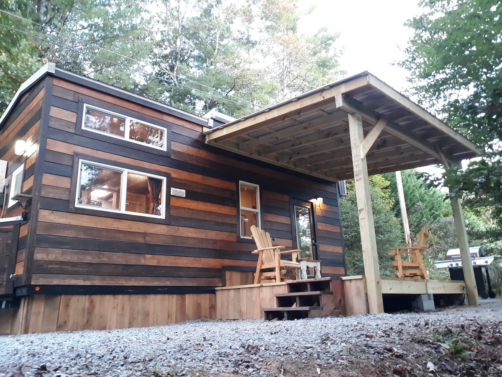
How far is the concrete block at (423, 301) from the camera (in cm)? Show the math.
Edge pixels: (411, 302), (434, 302)
Real size ≈ 33.8 cm
Size in the image = 434 − 411 = 23 px
Focal length ≈ 400 px
Depth = focal length × real size ÷ size in the image = 400 × 33.8 ÷ 23 = 587.8 cm
